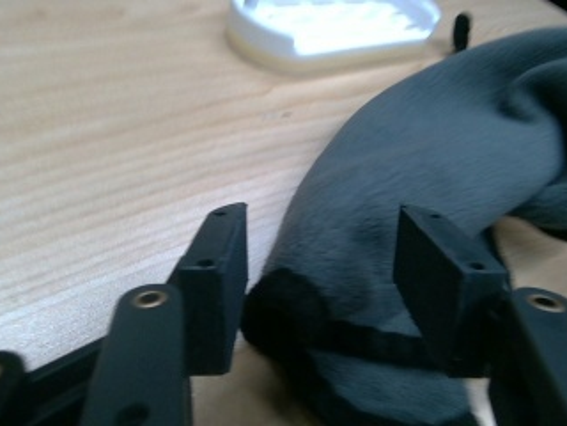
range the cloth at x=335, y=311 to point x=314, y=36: 194 mm.
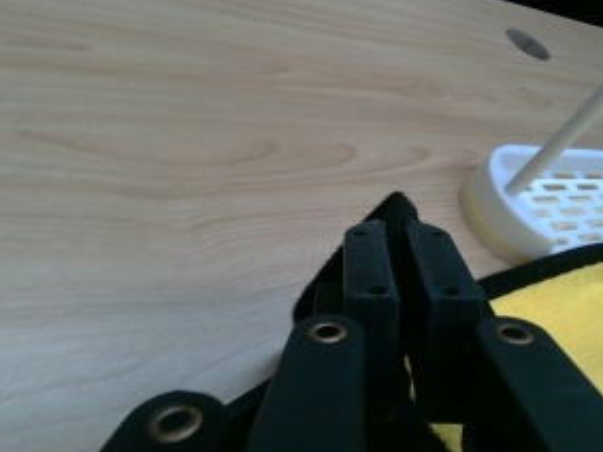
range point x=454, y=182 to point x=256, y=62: 127 mm.
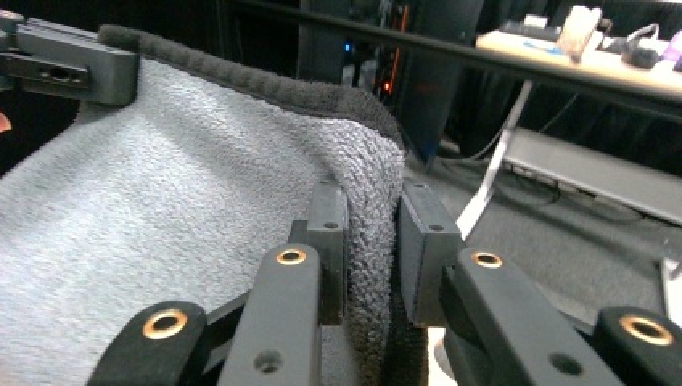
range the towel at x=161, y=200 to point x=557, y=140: 1534 mm.
